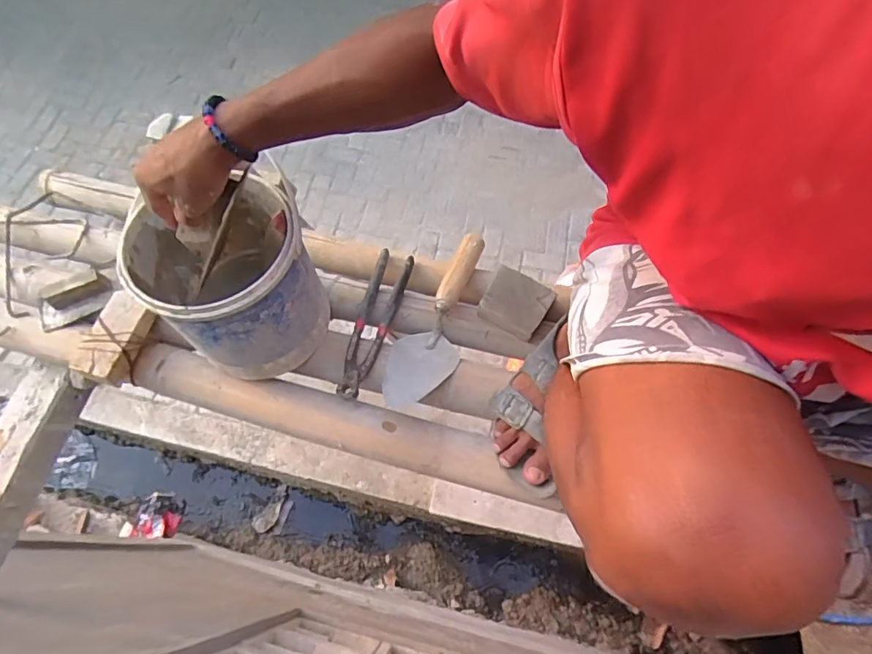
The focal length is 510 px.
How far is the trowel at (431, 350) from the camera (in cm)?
65.2
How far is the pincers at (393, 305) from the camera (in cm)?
68.6
